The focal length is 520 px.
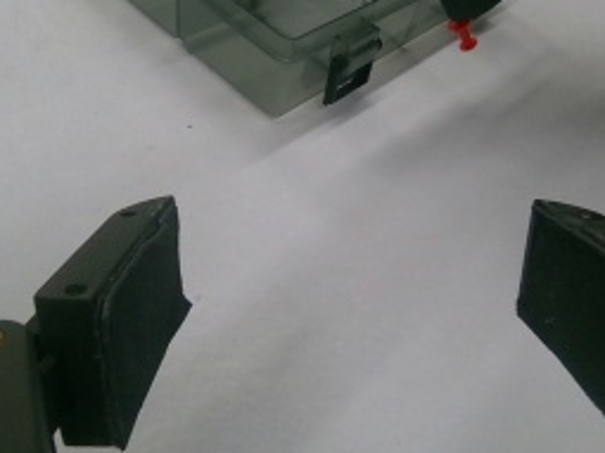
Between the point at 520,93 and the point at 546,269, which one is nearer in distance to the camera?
the point at 546,269

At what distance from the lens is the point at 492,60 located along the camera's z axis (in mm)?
276

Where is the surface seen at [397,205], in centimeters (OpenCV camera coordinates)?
(3.8, -0.8, 20.5)

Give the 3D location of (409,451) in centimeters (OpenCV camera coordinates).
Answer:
(3.1, 6.6, 15.1)

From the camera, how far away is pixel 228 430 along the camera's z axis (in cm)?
14.5

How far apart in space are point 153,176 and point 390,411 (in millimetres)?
116

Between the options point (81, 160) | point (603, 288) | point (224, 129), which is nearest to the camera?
point (603, 288)

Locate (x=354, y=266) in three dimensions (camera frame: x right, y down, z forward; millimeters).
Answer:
(19, 14, 184)

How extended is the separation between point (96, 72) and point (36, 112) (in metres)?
0.03

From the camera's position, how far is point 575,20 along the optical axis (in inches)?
12.53

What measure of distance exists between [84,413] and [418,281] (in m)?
0.14

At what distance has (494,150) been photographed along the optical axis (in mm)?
234

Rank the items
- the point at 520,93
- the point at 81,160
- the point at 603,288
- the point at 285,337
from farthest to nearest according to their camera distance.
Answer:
the point at 520,93, the point at 81,160, the point at 285,337, the point at 603,288

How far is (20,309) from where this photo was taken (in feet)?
0.50

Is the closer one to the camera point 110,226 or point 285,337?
point 110,226

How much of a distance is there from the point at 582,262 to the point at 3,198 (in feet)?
0.57

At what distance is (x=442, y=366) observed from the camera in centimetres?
16.8

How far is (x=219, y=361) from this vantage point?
155 millimetres

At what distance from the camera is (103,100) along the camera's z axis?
20.8cm

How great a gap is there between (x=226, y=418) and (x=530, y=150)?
0.596 ft

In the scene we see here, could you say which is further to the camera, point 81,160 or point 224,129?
point 224,129

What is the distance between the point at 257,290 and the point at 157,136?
0.08 m

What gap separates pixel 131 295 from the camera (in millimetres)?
76
